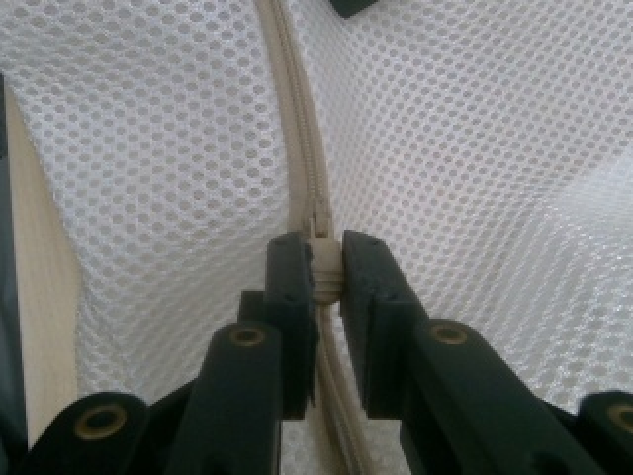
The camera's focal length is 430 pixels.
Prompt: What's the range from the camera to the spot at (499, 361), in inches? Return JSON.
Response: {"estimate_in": 2.5}

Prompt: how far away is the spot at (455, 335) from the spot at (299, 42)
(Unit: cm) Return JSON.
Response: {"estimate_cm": 8.1}

